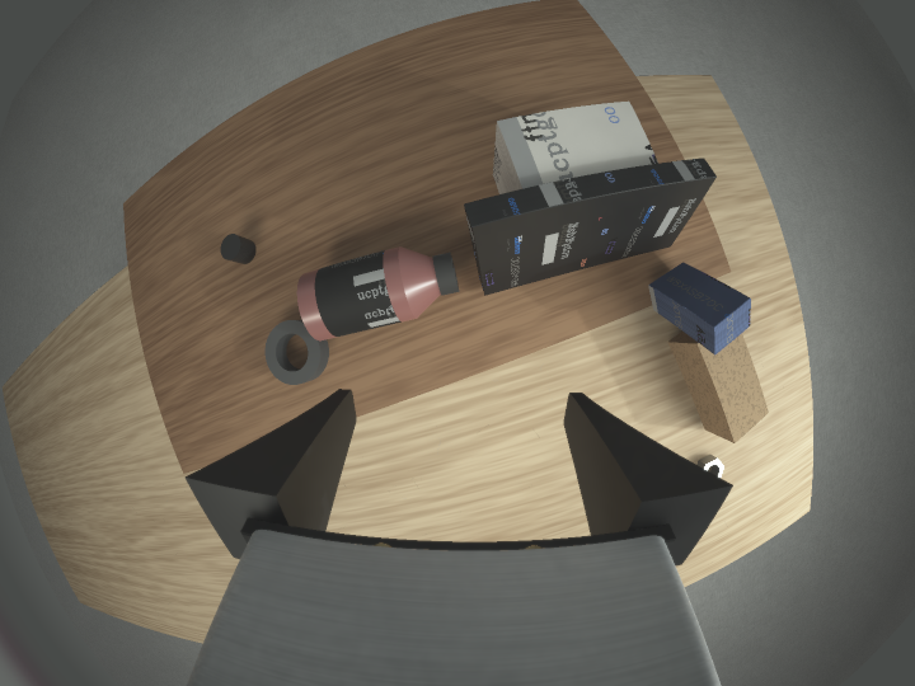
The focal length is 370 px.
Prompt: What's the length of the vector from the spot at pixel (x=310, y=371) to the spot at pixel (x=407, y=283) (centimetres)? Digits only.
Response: 11.5

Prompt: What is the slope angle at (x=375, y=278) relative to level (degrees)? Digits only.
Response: 7

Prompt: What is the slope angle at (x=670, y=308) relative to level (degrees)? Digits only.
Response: 90

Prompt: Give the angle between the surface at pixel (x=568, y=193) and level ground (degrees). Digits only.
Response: 18

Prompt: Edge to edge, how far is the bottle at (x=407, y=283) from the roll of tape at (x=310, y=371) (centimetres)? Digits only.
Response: 0.6

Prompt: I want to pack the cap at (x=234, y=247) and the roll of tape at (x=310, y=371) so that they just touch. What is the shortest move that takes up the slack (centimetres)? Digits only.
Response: 7.5

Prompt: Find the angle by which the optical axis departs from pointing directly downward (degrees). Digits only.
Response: 4

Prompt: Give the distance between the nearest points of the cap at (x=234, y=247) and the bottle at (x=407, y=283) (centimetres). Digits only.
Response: 7.8

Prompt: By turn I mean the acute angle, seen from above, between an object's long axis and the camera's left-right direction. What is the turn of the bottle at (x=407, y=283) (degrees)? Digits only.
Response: 12

